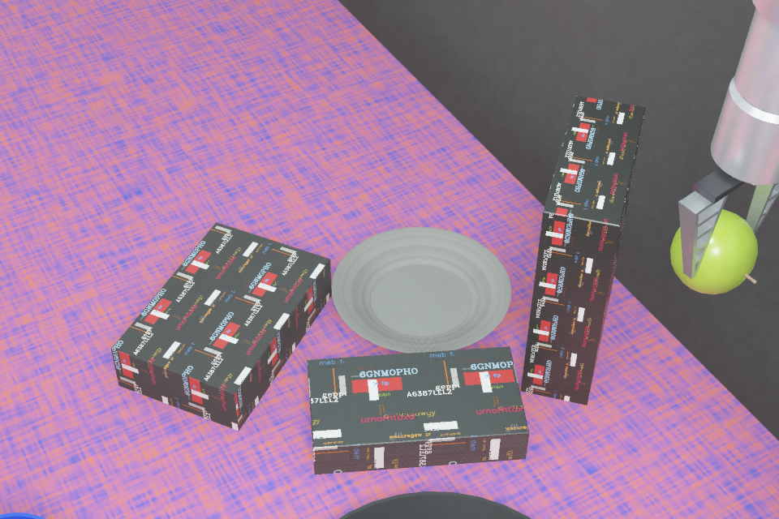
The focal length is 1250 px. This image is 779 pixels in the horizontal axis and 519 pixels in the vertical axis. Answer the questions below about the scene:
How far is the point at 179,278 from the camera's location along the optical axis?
1132 millimetres

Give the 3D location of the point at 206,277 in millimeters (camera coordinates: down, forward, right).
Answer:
(16, 1133, -165)

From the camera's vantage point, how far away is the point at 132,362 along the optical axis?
106.9cm

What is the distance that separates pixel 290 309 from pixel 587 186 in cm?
29.1

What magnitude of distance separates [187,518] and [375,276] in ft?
1.018

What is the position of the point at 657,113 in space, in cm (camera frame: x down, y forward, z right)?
(-14.6, 125.4, 26.8)

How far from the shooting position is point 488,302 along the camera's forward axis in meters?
1.166

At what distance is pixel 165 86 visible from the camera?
4.683 ft

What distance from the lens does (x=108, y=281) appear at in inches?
47.18

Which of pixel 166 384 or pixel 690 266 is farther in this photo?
pixel 166 384

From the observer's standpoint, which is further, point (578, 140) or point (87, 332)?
point (87, 332)

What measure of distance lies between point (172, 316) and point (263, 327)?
3.20 inches

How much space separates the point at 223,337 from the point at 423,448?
0.200 metres

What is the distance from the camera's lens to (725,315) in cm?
127.0

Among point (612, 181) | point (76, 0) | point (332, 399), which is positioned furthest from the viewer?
point (76, 0)

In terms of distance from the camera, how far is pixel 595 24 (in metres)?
1.296

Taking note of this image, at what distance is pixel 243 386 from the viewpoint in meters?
1.047
